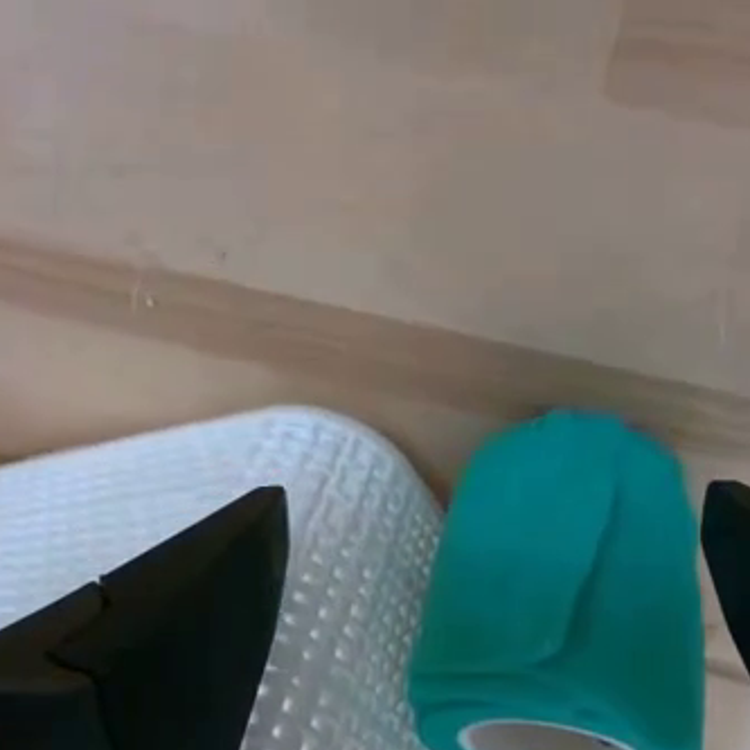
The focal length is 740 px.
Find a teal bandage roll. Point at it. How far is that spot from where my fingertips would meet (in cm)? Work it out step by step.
Where the fingertips would meet: at (513, 528), depth ≈ 10.9 cm
Teal bandage roll: at (561, 597), depth ≈ 11.2 cm
Forward = object depth - fingertip depth = 11.2 - 10.9 = 0.3 cm
Right of the fingertips ≈ 0.8 cm
Down from the fingertips ≈ 1.1 cm
Straight-line distance = sqrt(forward^2 + right^2 + down^2) = sqrt(0.3^2 + 0.8^2 + 1.1^2) = 1.4 cm
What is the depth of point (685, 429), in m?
0.131
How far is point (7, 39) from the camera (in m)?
0.108
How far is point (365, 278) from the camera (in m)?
0.124
